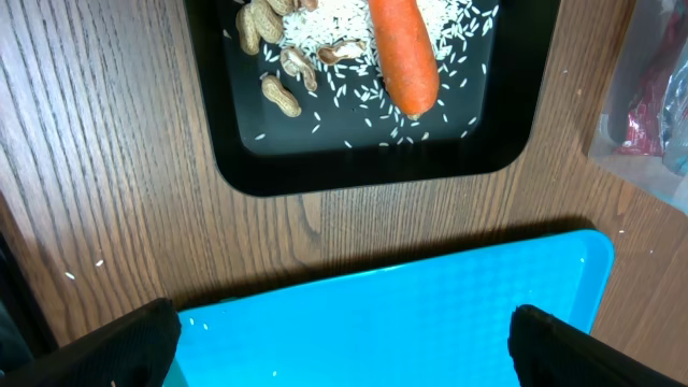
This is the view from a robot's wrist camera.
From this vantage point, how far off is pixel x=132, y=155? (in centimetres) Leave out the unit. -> 21.3
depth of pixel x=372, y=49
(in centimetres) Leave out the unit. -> 20.8
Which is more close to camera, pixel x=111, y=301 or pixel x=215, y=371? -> pixel x=111, y=301
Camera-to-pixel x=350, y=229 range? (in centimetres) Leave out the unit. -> 26.8
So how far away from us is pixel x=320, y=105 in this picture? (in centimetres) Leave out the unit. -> 21.9
